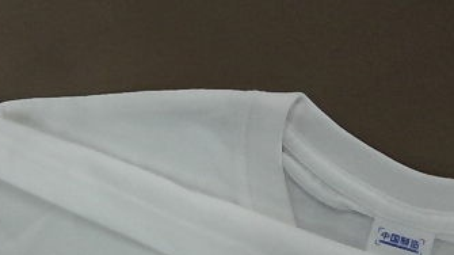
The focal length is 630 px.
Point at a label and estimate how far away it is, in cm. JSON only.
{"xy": [405, 244], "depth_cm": 31.5}
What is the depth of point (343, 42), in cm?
32.4
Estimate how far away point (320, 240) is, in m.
0.322
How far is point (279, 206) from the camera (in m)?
0.331
